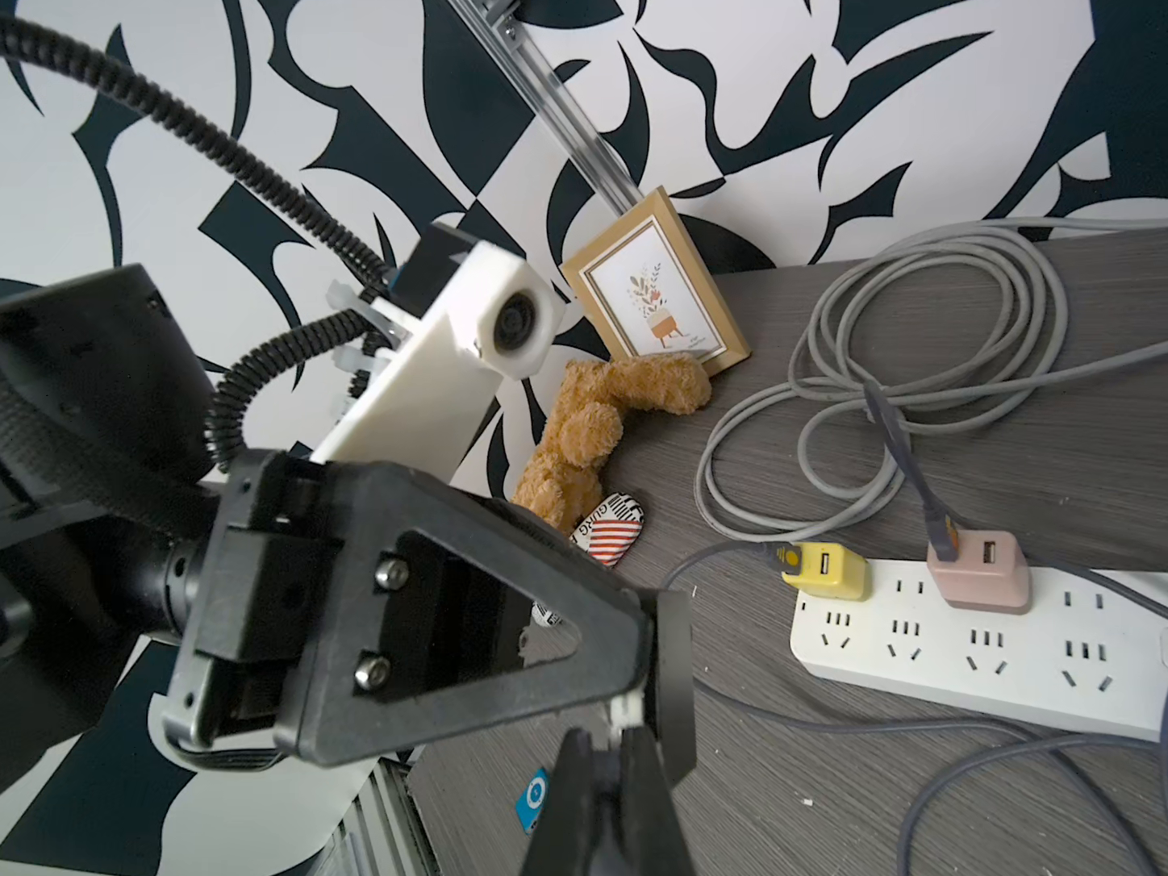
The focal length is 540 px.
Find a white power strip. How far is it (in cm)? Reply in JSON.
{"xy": [1073, 666], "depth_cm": 27.4}
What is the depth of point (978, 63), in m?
0.394
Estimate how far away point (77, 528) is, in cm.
16.1
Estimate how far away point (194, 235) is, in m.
0.498
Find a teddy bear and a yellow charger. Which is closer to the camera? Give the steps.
Teddy bear: at (659, 381), depth ≈ 59.3 cm
Yellow charger: at (820, 569), depth ≈ 33.7 cm
Comparison: 33.7 < 59.3
Closer to the camera: yellow charger
